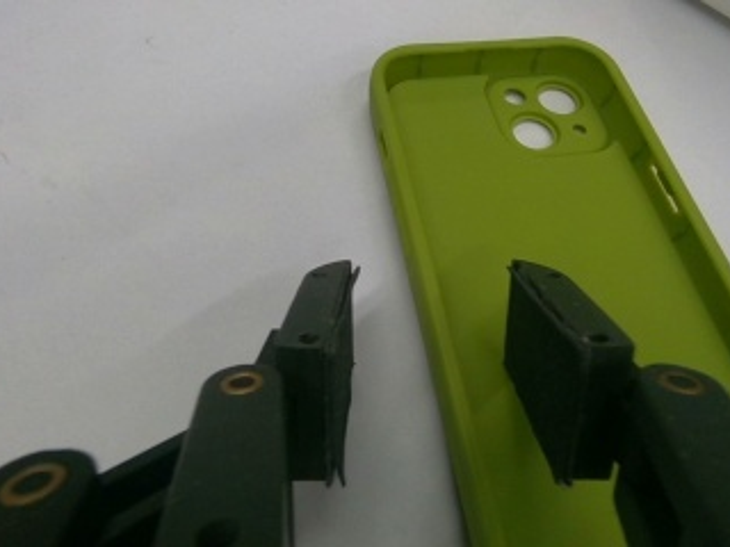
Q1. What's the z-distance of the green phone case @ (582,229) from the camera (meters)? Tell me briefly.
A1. It's roughly 0.130 m from the lens.

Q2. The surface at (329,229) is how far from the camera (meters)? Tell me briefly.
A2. Somewhere near 0.130 m.

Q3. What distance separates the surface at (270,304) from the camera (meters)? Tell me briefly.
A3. The surface at (270,304) sits about 0.120 m away.

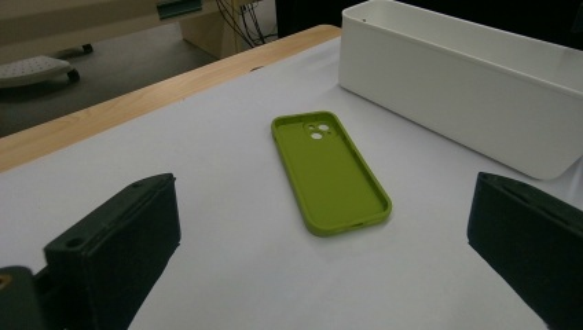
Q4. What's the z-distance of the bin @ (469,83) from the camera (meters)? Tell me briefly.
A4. It's roughly 0.284 m from the lens.

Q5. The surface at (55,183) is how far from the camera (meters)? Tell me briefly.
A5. Somewhere near 0.273 m.

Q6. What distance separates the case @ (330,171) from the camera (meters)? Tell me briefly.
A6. The case @ (330,171) sits about 0.291 m away.

